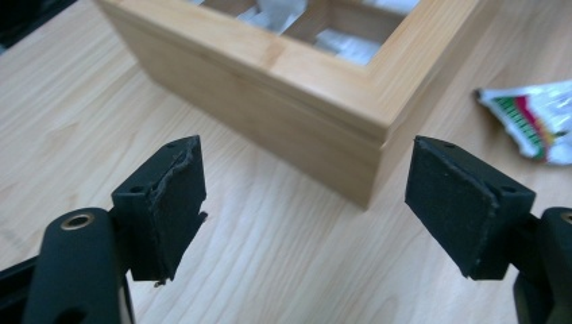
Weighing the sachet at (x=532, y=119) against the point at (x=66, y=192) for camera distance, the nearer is the sachet at (x=532, y=119).
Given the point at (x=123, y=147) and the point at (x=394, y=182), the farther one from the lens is the point at (x=123, y=147).
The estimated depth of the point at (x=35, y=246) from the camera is 20.6cm.
